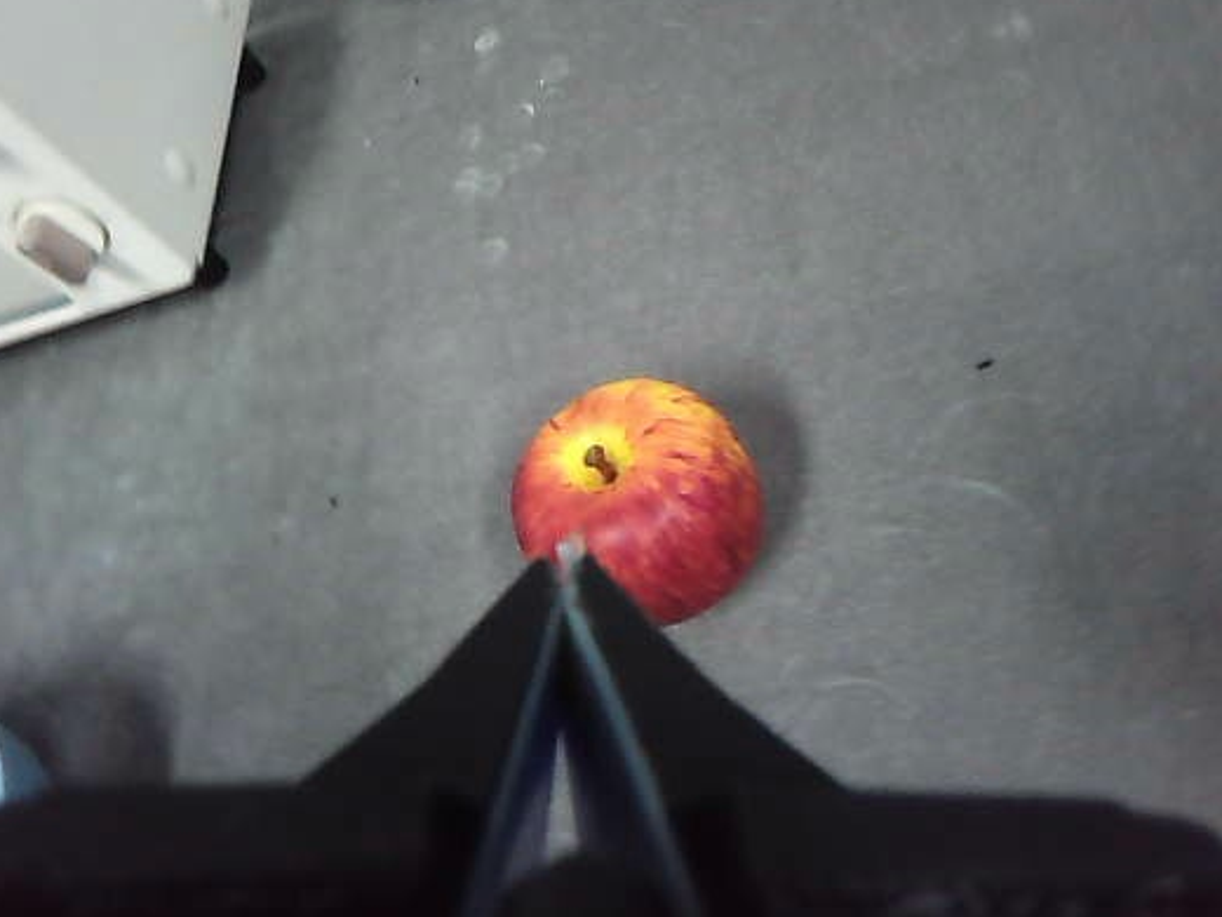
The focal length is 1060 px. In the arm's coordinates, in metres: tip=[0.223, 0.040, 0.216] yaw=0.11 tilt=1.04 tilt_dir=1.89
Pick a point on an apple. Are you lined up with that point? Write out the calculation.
Apple: at (640, 490)
Going straight down, the gripper lands at: (809, 896)
Offset right in the image ≈ -0.025 m
Offset up in the image ≈ 0.093 m
Image right, in the arm's axes = (cos(yaw), sin(yaw)) = (cos(0.11), sin(0.11)) = (0.994, 0.110)
Image up, in the arm's axes = (-sin(yaw), cos(yaw)) = (-0.110, 0.994)
Move = offset right * image right + offset up * image up = -0.025 * (0.994, 0.110) + 0.093 * (-0.110, 0.994) = (-0.035, 0.090) m
Target = tip + move = (0.223, 0.040) + (-0.035, 0.090) = (0.188, 0.130) m
Length of the move = sqrt((-0.035)^2 + 0.090^2) = 0.097 m
Lined up (within 0.02 m)? 0.097 >= 0.02, so no
